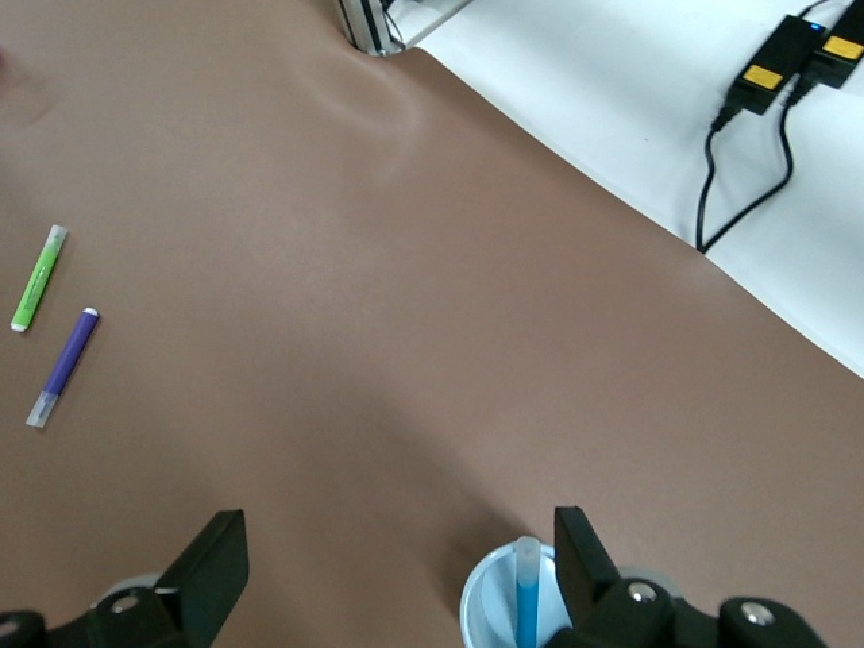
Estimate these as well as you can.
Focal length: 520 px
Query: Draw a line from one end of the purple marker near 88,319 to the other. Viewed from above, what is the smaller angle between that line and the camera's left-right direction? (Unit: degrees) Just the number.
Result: 73
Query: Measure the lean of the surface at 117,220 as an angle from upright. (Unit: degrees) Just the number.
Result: 90
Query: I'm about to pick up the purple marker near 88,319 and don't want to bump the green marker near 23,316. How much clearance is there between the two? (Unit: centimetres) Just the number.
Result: 6.6
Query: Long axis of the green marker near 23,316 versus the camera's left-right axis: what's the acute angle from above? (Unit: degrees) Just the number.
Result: 84
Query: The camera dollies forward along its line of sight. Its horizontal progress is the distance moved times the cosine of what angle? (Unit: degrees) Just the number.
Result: 67
